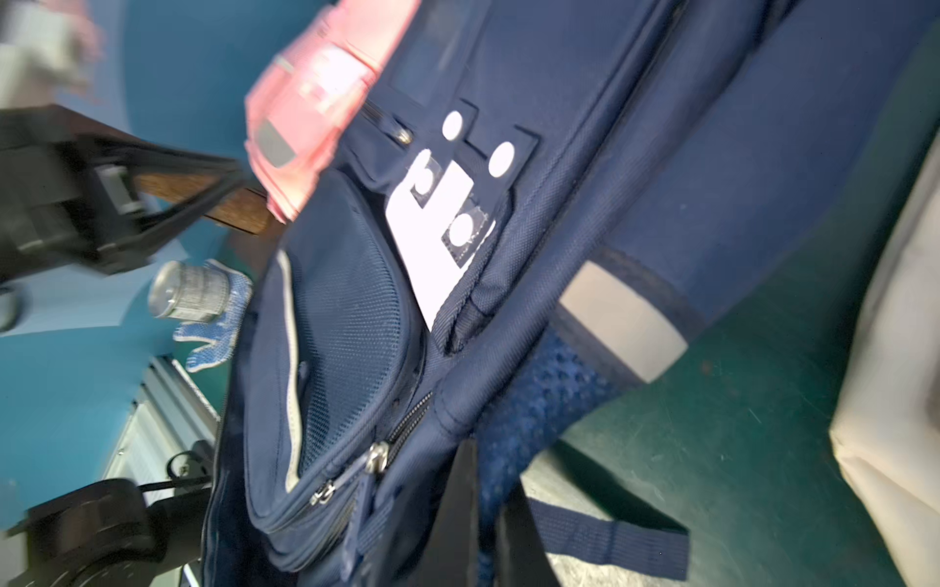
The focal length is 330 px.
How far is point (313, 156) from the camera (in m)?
0.41
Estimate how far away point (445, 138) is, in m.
0.18
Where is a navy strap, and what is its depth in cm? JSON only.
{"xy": [647, 551], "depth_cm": 20.3}
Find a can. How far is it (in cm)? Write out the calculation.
Pixel: (187, 290)
Endpoints: (185, 320), (191, 266)
Size in pixels = √((191 − 185)² + (320 − 266)²) = 54 px
Actual size ≈ 7.2 cm
Depth = focal length × actual size / size in pixels = 330 × 7.2 / 54 = 44.0 cm
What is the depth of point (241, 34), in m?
0.54
